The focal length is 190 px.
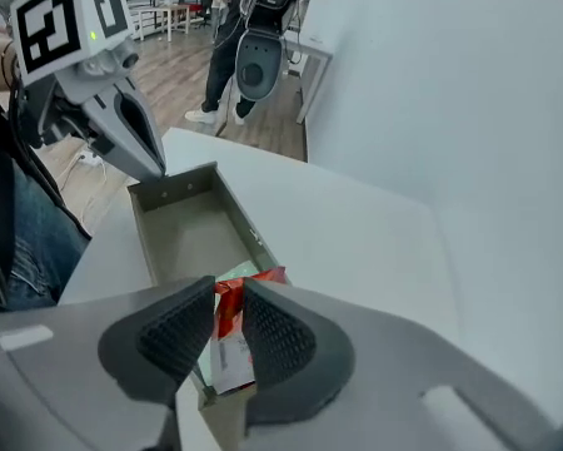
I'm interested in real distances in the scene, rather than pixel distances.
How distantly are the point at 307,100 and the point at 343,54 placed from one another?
0.613 m

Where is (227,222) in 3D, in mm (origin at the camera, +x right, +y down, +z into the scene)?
(-68, -3, 233)

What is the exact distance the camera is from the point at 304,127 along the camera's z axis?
1.787 metres

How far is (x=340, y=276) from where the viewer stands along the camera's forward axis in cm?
26.3

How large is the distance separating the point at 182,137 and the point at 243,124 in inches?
58.35

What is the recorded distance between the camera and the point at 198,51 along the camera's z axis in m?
2.237

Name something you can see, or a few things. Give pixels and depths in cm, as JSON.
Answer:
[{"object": "red packet", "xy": [230, 322], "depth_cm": 11.9}, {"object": "wood floor", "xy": [188, 77], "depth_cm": 172.9}]

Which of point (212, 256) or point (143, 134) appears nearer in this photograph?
point (143, 134)

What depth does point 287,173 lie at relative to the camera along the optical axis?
0.316 m

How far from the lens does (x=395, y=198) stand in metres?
0.393

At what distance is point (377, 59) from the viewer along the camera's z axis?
662 millimetres

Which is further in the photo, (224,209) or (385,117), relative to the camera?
(385,117)

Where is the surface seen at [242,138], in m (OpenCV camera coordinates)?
(-0.313, -0.729, 1.450)

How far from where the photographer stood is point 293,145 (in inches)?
62.48

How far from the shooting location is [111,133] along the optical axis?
0.309 ft

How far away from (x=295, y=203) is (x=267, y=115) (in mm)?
1779

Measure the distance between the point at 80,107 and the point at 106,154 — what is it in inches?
1.85

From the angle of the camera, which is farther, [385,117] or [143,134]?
[385,117]
